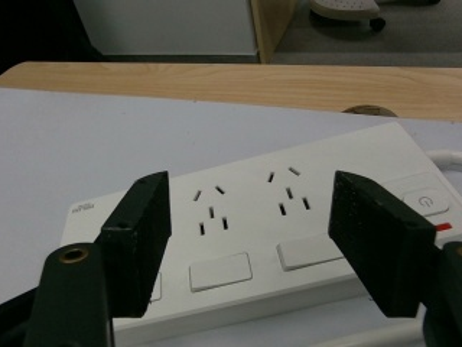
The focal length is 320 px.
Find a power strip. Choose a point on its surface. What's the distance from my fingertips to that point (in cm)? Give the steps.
Where the fingertips would meet: at (248, 191), depth ≈ 11.2 cm
Power strip: at (254, 263), depth ≈ 14.9 cm
Ahead = object depth − fingertip depth = 14.9 − 11.2 = 3.7 cm
Right of the fingertips ≈ 0.6 cm
Down from the fingertips ≈ 3.6 cm
Total distance = √(ahead² + right² + down²) = √(3.7² + 0.6² + 3.6²) = 5.2 cm
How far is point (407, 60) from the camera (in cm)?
128.7
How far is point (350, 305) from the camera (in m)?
0.15
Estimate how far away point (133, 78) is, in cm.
40.0
